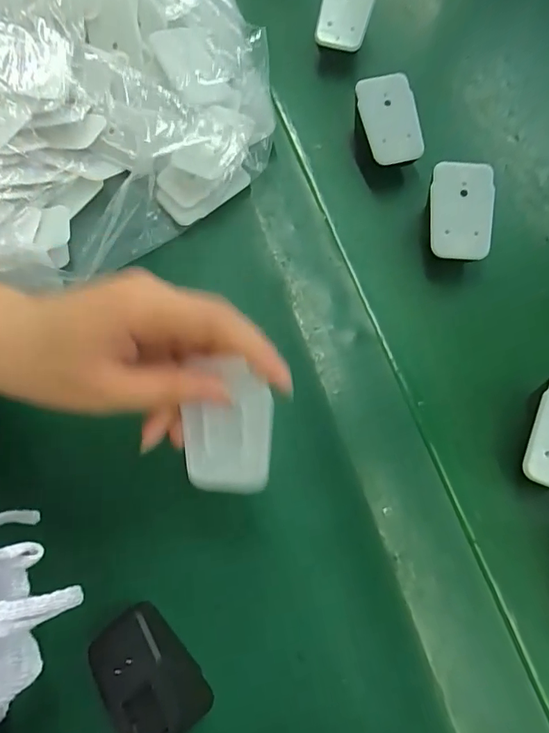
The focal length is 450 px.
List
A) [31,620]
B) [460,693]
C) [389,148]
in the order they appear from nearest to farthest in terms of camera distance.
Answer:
[31,620], [460,693], [389,148]

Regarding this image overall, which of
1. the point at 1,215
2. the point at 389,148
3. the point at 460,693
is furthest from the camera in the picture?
the point at 389,148

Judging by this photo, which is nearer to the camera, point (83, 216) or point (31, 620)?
point (31, 620)

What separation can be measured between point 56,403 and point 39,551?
0.064 meters

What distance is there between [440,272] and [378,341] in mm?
82

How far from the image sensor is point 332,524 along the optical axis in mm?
278

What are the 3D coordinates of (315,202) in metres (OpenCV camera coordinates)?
(0.032, -0.129, 0.354)

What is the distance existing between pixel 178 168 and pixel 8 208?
12.0 centimetres

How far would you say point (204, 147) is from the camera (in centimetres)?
30.9

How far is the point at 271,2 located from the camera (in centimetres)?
45.9

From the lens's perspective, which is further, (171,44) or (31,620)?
(171,44)

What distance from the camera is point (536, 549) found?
284 millimetres

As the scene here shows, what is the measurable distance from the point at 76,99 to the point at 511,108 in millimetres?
351

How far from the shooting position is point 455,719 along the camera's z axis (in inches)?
9.50

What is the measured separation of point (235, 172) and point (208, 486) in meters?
0.229

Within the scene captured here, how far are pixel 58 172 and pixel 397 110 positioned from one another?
0.255 metres

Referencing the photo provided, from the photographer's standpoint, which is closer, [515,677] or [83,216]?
[515,677]

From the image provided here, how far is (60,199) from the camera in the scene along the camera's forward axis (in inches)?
13.08

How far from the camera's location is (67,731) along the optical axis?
9.58 inches

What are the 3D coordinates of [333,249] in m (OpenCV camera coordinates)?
(0.044, -0.088, 0.340)

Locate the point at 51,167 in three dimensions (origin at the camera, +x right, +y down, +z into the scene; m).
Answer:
(-0.163, -0.145, 0.331)

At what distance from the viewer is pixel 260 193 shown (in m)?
0.353

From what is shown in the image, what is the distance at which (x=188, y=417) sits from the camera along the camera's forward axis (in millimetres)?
221
